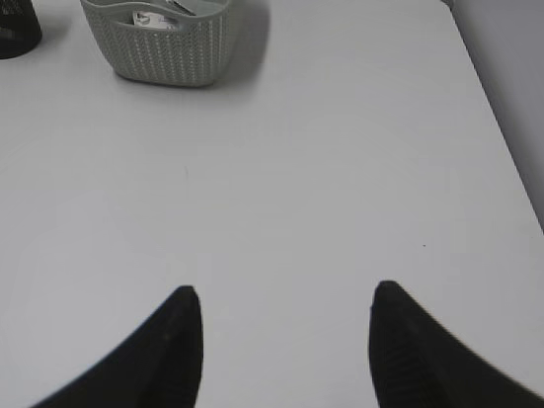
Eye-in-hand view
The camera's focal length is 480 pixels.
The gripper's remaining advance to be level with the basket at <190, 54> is 0.404m.
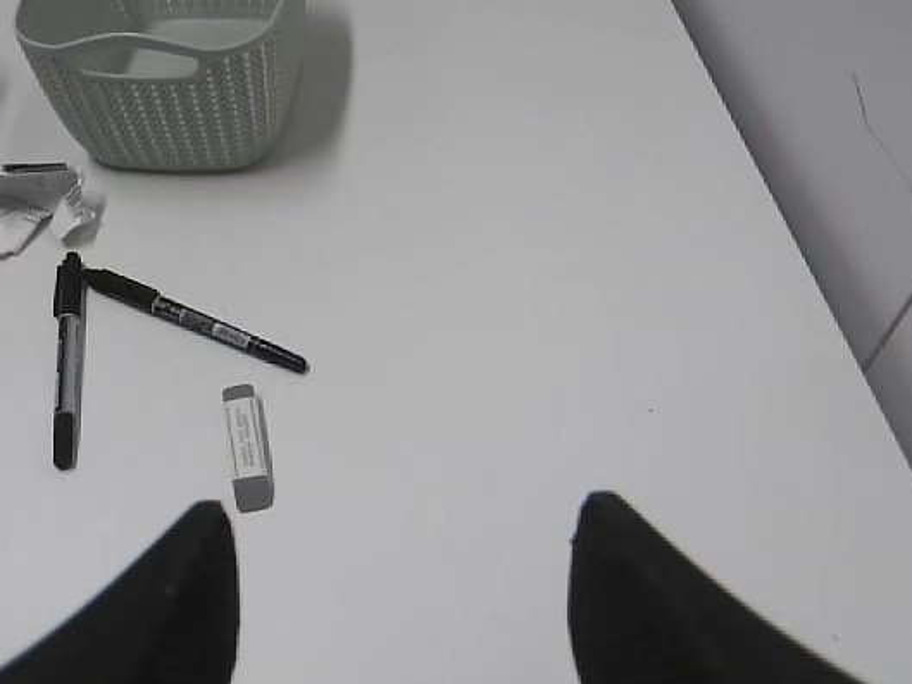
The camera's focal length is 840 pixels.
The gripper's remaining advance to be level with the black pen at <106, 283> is 0.347m.
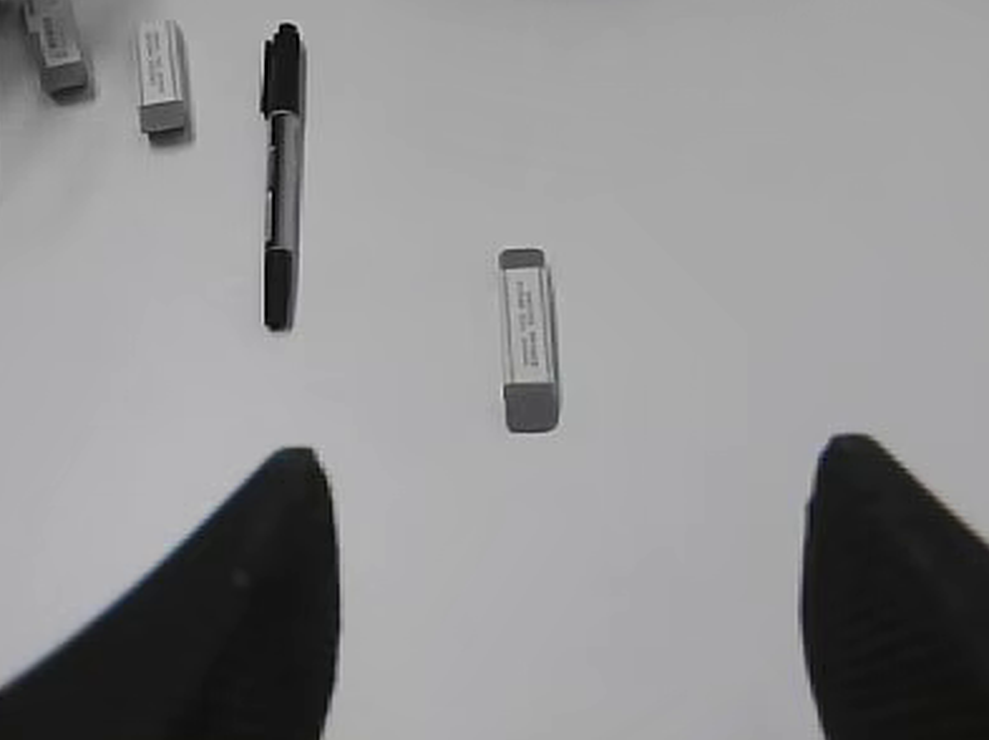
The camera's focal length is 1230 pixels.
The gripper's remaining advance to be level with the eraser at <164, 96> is 0.342m.
